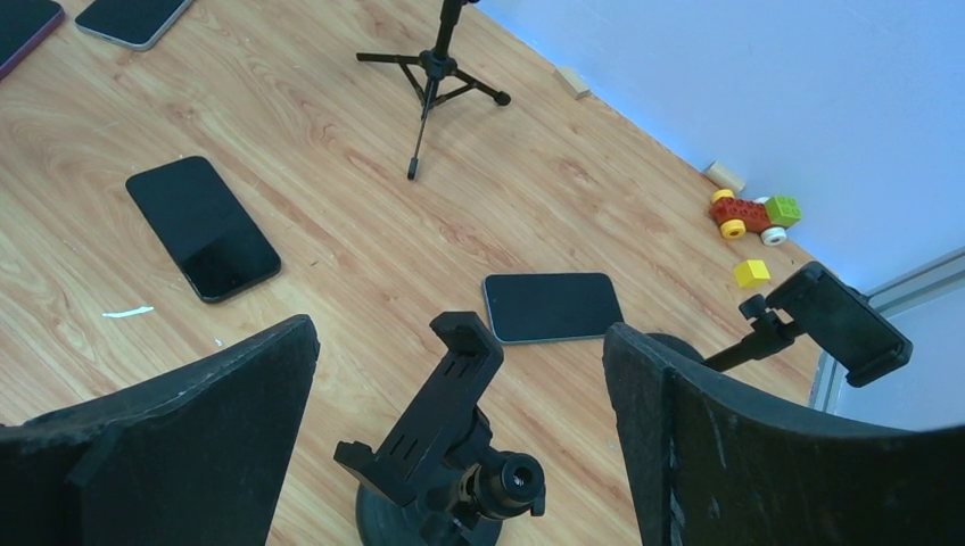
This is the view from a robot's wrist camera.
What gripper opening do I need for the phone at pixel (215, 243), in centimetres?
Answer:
Around 7.1 centimetres.
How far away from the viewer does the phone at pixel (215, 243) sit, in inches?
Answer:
Around 16.5 inches.
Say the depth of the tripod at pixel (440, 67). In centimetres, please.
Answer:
Around 51.4 centimetres.
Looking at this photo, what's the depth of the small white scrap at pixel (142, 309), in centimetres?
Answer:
Around 38.2 centimetres.
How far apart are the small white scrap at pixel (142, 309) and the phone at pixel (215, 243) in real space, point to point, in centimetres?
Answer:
Around 7.6 centimetres.
